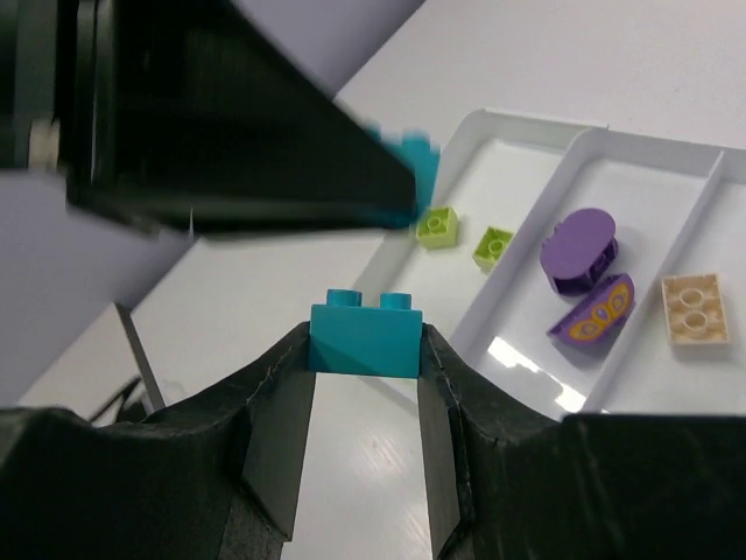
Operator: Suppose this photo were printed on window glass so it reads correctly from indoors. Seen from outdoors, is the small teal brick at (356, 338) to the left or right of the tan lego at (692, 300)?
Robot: Right
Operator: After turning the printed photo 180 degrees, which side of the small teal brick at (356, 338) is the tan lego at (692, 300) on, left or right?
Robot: Left
